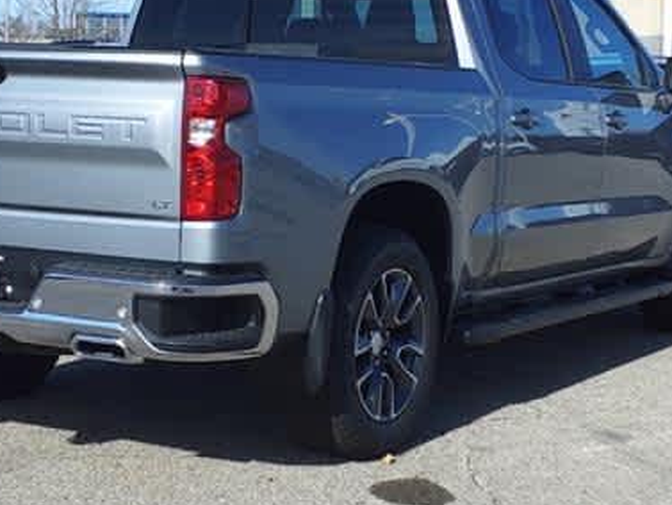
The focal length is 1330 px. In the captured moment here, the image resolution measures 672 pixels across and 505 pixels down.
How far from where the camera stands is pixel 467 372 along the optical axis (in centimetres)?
718

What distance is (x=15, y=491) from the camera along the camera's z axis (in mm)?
4966

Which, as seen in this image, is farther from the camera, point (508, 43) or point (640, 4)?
point (640, 4)

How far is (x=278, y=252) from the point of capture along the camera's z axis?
4651 millimetres

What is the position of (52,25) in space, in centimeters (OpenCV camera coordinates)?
(-1053, -841, 4875)

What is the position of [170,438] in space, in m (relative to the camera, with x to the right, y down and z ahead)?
(-0.71, 0.80, 5.70)

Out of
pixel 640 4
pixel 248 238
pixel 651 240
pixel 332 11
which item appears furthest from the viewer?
pixel 640 4

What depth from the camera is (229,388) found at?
6.57 m

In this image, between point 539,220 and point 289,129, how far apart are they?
211cm

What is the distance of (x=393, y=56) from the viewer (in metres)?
6.16

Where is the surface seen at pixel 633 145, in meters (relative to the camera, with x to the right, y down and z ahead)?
(1.61, -0.58, 7.29)

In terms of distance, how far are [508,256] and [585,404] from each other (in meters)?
0.87

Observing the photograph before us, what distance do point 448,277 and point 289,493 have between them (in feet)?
4.28

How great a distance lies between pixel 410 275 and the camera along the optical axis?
5505 mm

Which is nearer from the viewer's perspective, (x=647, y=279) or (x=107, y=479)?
(x=107, y=479)

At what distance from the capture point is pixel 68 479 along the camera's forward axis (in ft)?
16.8

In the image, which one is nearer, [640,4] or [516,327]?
[516,327]

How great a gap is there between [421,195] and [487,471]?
1171 millimetres

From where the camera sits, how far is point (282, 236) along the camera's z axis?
15.3 feet

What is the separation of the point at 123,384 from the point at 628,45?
3371mm

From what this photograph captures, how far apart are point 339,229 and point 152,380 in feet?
6.93

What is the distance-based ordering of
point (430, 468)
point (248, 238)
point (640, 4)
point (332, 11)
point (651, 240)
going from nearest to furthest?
point (248, 238) < point (430, 468) < point (332, 11) < point (651, 240) < point (640, 4)

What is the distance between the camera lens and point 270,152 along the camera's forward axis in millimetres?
4565
